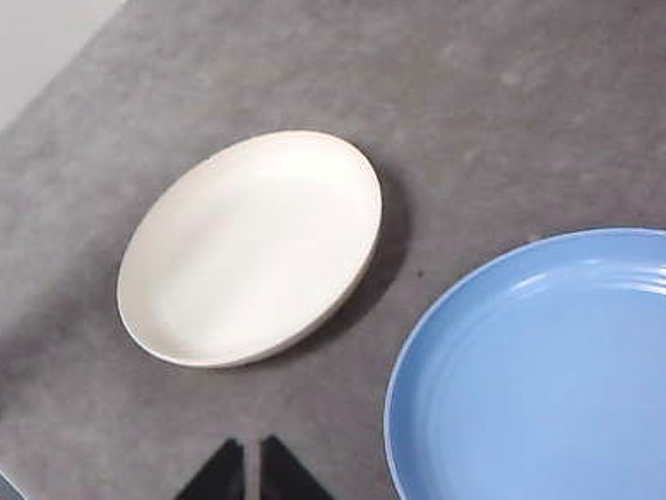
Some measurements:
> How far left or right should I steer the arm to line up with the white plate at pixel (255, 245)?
right 0.005m
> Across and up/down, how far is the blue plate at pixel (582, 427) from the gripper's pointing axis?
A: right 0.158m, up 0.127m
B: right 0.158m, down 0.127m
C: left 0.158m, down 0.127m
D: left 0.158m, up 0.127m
B
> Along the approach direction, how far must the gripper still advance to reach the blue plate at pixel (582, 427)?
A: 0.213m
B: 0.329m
A
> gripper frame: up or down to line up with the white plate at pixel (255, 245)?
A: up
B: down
B
